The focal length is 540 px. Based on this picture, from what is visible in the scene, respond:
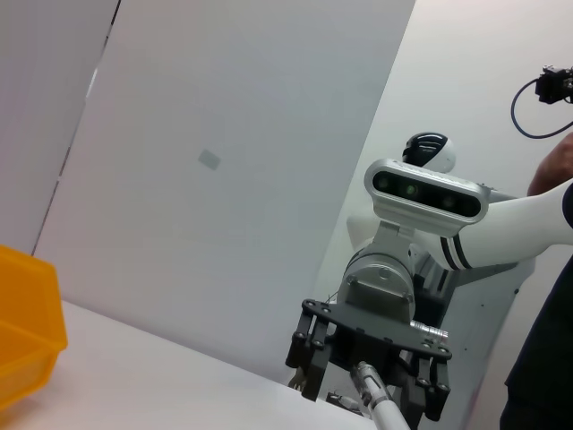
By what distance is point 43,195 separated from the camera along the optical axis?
0.776m

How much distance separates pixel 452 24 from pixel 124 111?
185.3 cm

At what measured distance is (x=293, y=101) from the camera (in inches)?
30.76

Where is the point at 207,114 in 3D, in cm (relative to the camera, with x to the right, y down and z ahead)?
(-10.5, -14.8, 78.4)

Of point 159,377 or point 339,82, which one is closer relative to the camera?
point 159,377

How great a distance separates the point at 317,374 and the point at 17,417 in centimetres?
27.5

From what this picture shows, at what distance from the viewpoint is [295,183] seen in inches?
30.85

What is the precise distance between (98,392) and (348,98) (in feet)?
1.642

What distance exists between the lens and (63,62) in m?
0.705

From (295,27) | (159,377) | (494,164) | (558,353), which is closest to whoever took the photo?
(159,377)

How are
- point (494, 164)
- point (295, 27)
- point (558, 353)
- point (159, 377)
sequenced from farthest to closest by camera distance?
point (494, 164) → point (558, 353) → point (295, 27) → point (159, 377)

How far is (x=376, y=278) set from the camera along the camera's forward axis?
39.0cm

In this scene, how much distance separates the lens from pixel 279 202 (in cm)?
78.4

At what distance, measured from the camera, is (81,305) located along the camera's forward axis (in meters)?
0.793

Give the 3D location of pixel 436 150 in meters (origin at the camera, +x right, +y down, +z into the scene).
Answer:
(0.576, -0.246, 2.023)

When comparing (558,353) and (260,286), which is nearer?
(260,286)

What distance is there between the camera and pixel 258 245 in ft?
2.579

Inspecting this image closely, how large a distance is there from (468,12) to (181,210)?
1916 mm

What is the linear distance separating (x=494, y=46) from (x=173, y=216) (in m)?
1.907

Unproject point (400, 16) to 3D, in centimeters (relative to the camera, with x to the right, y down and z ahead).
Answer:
(17.0, -28.4, 77.7)

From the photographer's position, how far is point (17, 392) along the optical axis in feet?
1.387

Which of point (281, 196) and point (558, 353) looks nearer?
point (281, 196)

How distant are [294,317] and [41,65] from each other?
46.7 centimetres
